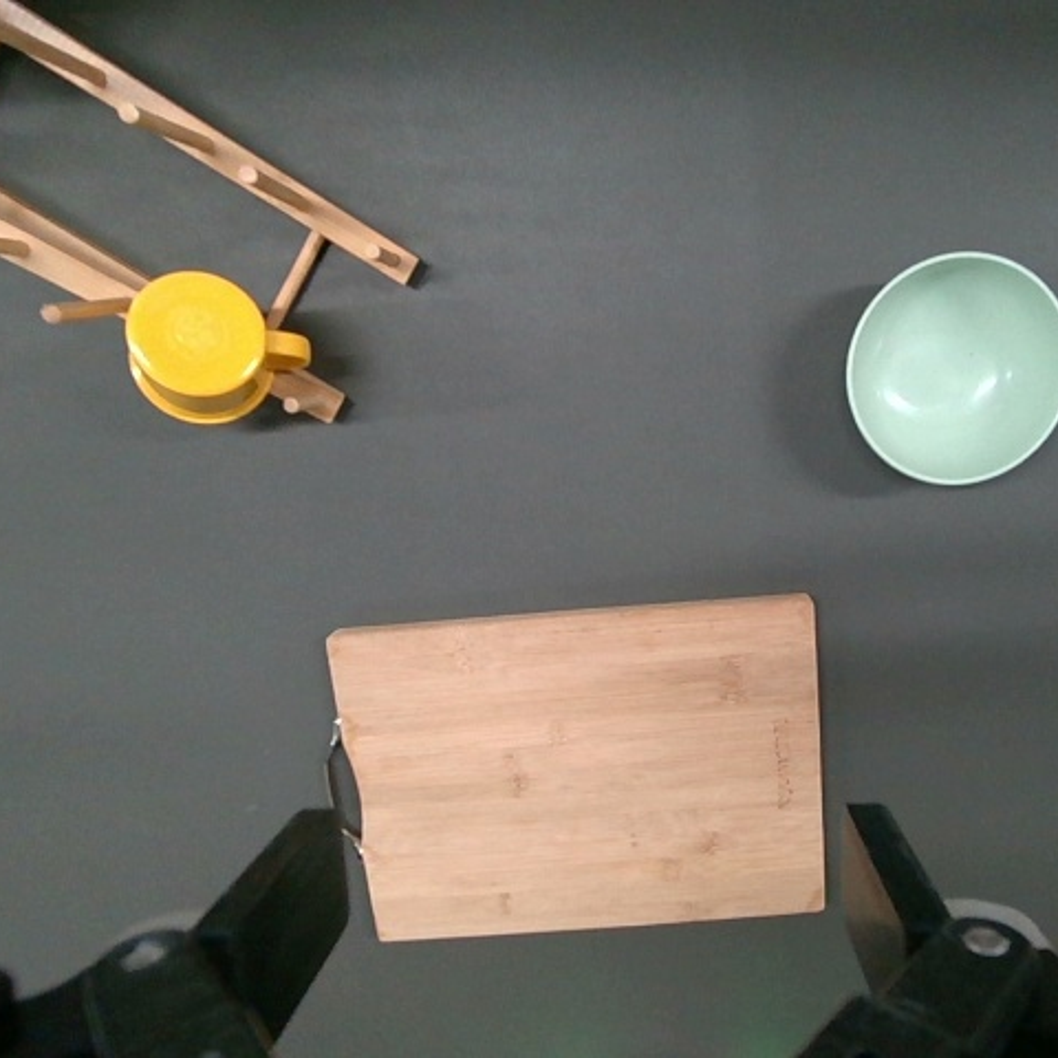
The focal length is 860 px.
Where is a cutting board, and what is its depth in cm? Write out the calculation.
Position in the image: (583, 770)
Edges: (358, 785), (819, 752)
Size in the image = sqrt((819 - 358)^2 + (785 - 752)^2) = 462 px
Real size: about 32.5 cm
Distance = focal length * real size / size in the image = 860 * 32.5 / 462 = 60.5 cm
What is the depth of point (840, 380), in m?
0.56
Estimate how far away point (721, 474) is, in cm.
56.8
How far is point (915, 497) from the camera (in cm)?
57.1
